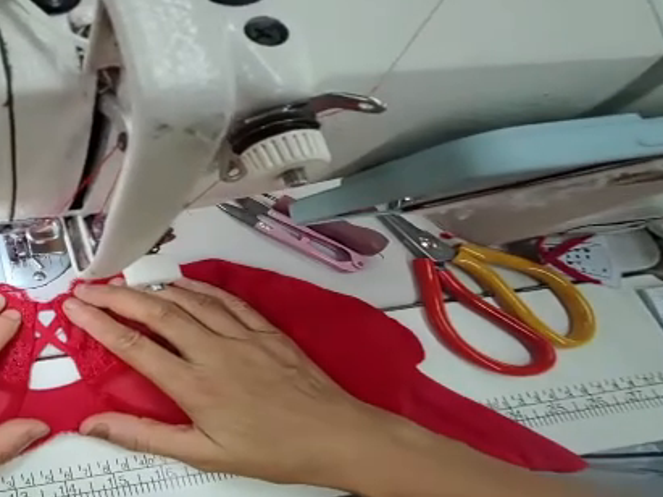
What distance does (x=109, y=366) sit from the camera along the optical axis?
0.857ft

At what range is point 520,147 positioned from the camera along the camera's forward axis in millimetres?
153

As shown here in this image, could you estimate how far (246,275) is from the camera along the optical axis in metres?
0.320

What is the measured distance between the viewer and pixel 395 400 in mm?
343

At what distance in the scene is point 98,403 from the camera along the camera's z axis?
0.252 meters

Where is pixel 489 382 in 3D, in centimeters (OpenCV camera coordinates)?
(8.0, 10.4, 38.7)

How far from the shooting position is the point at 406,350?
0.348 metres

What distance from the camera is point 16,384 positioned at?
0.232m

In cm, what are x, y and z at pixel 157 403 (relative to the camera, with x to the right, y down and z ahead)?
(-7.8, 10.9, 26.5)

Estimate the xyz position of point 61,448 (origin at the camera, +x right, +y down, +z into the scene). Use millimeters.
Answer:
(-119, 137, 234)

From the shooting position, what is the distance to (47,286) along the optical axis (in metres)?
0.263

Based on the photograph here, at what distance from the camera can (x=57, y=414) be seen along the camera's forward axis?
237 mm
